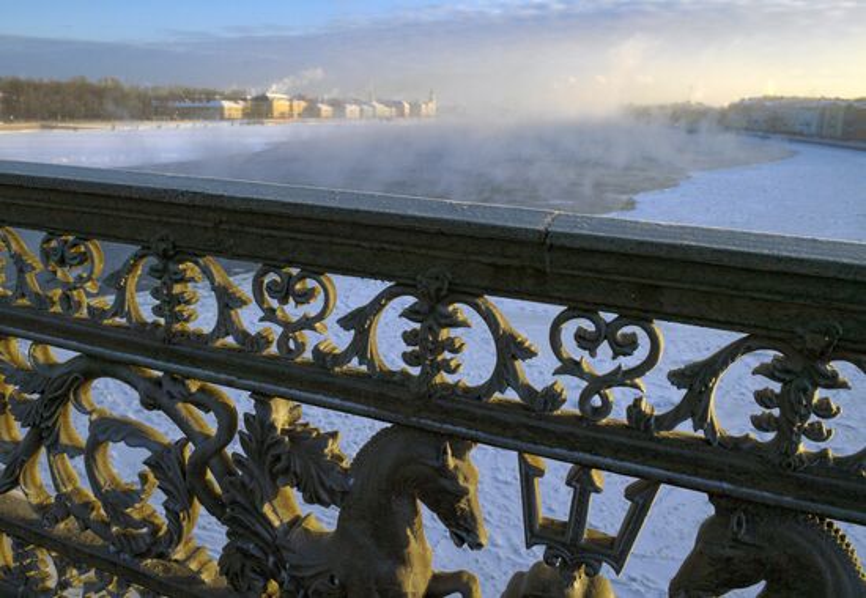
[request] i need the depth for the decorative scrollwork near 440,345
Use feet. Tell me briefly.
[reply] Close to 5.2 ft.
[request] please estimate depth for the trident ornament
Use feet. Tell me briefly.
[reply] Close to 5.2 ft.
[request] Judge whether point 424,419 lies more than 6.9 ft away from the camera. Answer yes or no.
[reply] no
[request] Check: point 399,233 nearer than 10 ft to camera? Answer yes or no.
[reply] yes
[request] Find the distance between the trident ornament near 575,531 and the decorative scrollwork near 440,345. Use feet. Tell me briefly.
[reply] roughly 1.0 ft
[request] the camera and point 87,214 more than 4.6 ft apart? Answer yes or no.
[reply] yes
